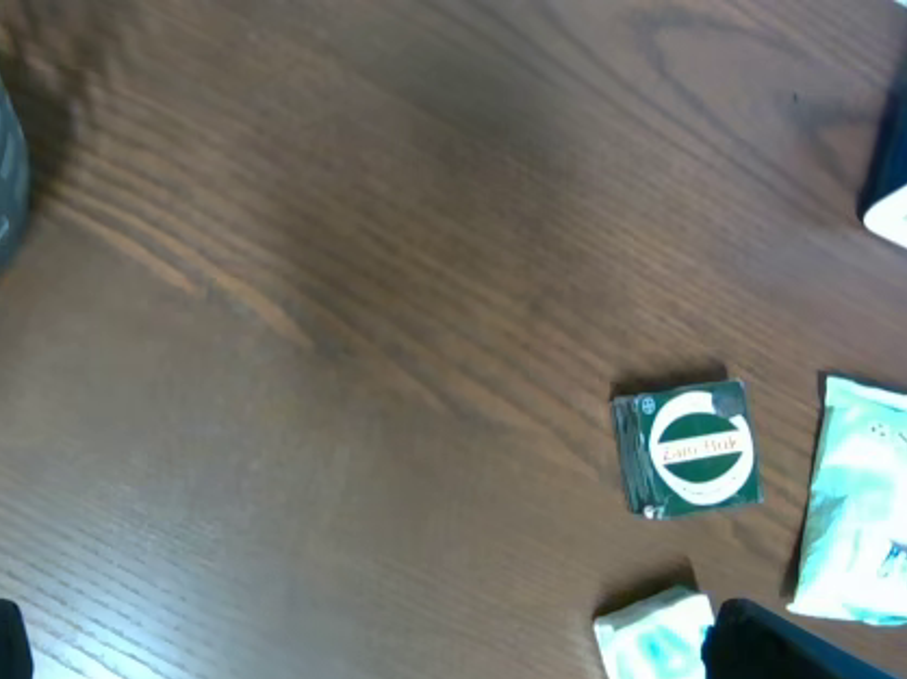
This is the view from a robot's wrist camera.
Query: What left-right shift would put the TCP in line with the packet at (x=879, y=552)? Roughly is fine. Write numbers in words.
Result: right twenty-six centimetres
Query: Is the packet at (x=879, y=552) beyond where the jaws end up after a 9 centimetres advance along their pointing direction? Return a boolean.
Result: true
